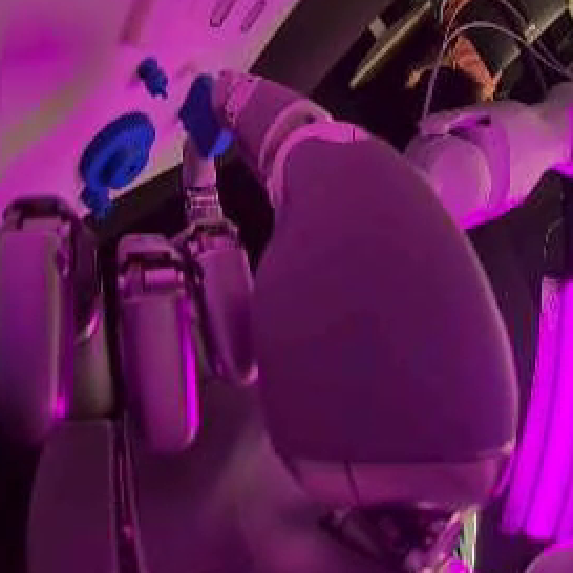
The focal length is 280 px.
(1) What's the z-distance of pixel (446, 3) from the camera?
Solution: 85 centimetres
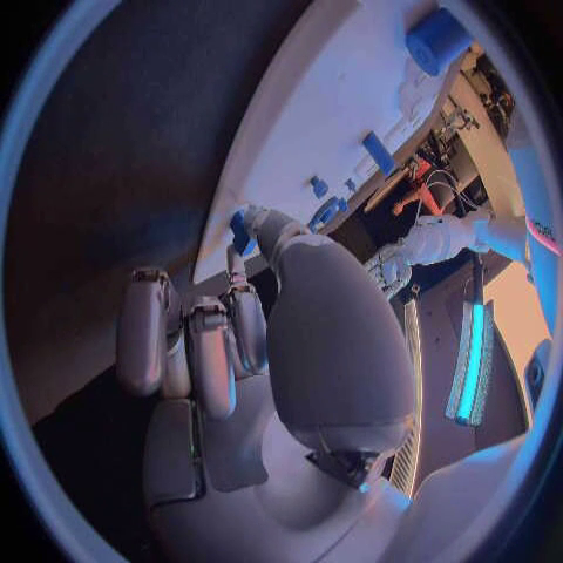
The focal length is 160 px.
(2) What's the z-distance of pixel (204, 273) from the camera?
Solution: 17 centimetres
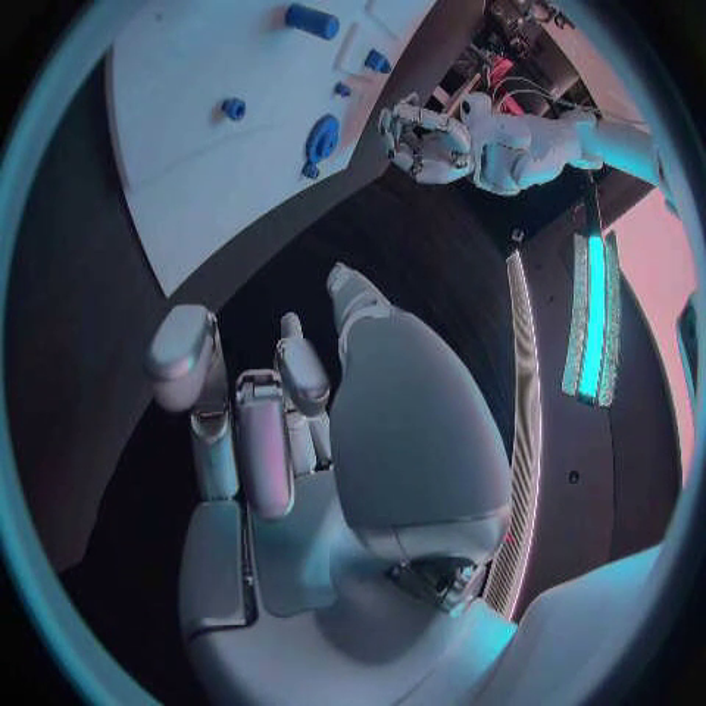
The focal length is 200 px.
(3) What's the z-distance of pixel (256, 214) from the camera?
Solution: 22 centimetres
